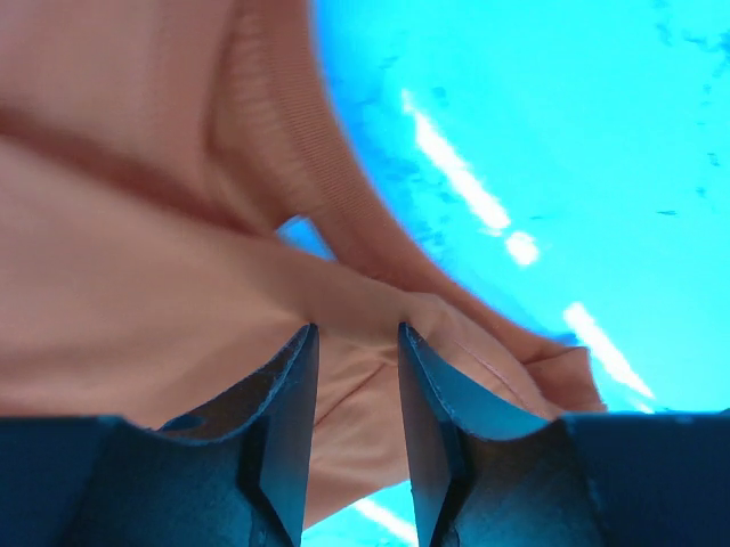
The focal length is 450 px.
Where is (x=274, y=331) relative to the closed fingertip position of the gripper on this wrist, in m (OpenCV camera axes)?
(-0.030, 0.000, 0.013)

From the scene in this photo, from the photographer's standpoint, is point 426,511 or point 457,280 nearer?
point 426,511

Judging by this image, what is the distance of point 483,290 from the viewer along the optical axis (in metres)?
0.17

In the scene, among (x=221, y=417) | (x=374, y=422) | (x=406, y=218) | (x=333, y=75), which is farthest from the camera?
(x=374, y=422)

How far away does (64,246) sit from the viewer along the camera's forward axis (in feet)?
0.49

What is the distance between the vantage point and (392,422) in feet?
0.59

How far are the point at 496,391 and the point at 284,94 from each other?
0.13 meters

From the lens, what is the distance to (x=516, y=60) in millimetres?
135

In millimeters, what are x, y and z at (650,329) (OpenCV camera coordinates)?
(116, 22, 178)

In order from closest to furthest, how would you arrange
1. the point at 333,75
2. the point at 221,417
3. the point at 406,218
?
the point at 221,417, the point at 333,75, the point at 406,218

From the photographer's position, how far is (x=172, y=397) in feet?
0.57

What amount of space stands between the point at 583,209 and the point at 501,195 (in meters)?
0.03

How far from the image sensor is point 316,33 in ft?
0.43

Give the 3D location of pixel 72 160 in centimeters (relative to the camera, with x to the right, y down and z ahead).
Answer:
(-9.2, -3.6, 13.9)

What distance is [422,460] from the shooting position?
96 millimetres

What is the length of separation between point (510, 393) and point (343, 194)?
10.0 centimetres

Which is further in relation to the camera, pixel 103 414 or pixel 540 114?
pixel 103 414

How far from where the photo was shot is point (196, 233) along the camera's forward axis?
0.471 ft

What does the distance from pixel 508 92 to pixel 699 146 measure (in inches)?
2.72

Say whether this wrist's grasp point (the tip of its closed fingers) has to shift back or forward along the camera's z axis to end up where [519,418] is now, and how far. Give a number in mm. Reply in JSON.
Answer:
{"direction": "back", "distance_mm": 75}

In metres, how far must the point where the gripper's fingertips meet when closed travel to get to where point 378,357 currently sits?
0.02

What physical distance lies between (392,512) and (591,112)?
19.5 centimetres

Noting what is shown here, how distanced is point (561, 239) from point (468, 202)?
3.8 centimetres

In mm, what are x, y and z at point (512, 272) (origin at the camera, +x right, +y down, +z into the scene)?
(56, -1, 166)

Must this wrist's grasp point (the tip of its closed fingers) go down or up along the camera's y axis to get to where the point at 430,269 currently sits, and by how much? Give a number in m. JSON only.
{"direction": "up", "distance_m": 0.023}

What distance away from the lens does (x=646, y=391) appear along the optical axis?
192mm

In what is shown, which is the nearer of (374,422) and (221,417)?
(221,417)
